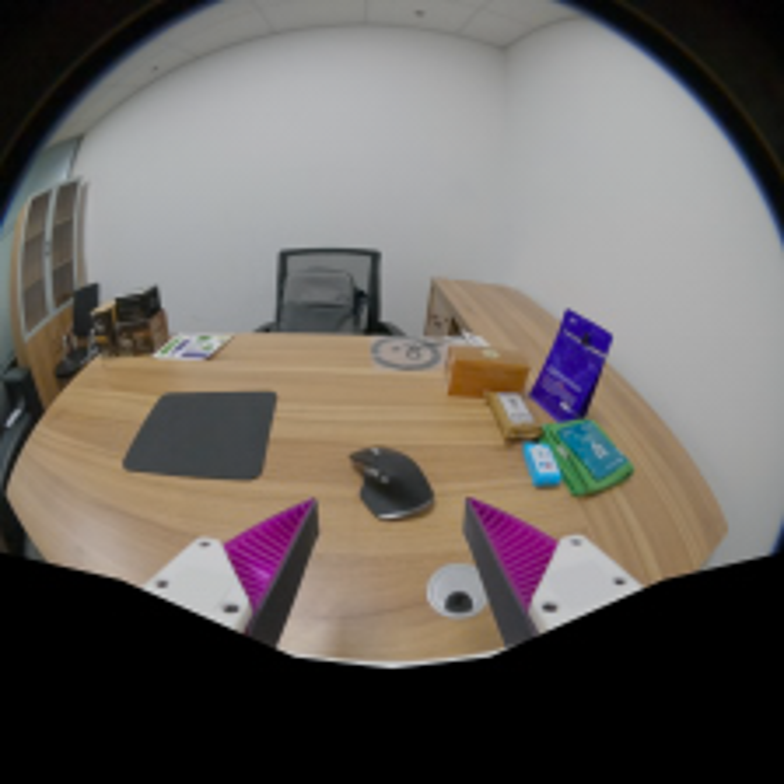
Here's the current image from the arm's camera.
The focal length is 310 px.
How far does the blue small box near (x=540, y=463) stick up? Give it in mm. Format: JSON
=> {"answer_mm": 24}
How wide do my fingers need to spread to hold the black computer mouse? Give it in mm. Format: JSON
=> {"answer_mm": 78}
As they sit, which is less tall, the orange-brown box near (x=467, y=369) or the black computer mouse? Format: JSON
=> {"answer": "black computer mouse"}
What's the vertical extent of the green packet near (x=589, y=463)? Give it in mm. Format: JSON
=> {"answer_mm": 35}
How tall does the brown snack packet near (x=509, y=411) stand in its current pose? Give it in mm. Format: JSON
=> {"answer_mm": 35}
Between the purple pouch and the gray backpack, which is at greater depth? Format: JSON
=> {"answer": "gray backpack"}
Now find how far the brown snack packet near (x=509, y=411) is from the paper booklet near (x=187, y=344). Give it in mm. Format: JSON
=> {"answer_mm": 772}
